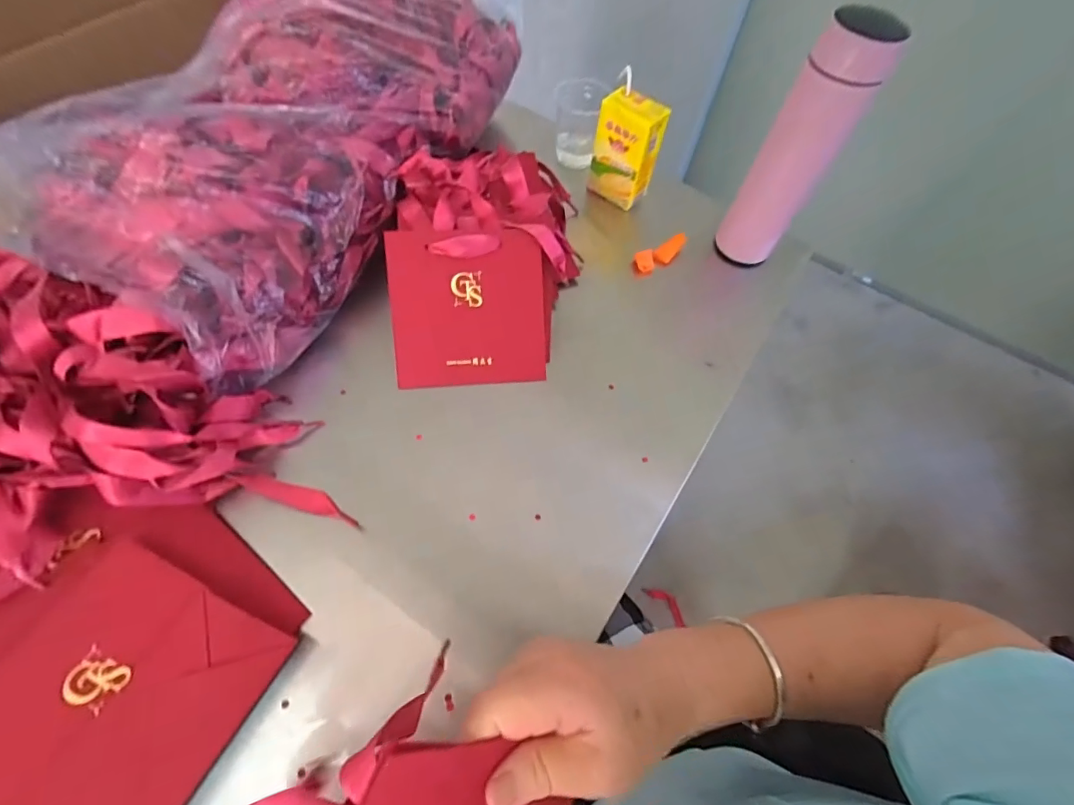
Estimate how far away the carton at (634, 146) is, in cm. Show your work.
Opposite edges: (631, 66), (593, 192)
Real size ≈ 15.3 cm
Size in pixels = √((631 - 593)² + (192 - 66)²) = 132 px
Focal length ≈ 460 px
Distance from the camera = focal length · real size / size in pixels = 460 · 15.3 / 132 = 53.3 cm
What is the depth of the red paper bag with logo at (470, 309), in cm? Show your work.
Opposite edges: (388, 292), (556, 292)
Real size ≈ 15.7 cm
Size in pixels = 556 - 388 = 168 px
Distance from the camera = focal length · real size / size in pixels = 460 · 15.7 / 168 = 43.0 cm
